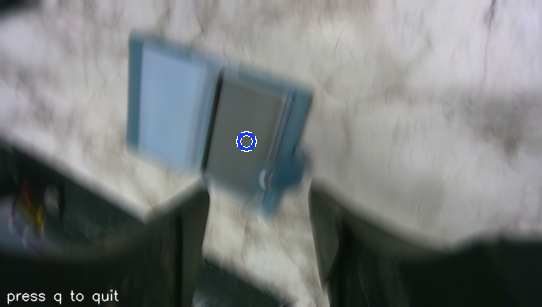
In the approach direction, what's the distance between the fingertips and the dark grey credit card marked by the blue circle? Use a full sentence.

The axial distance from the jaws to the dark grey credit card marked by the blue circle is 5.9 cm.

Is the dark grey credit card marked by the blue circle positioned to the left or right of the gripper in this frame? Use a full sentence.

In the photo, the dark grey credit card marked by the blue circle is found to the left of the gripper.

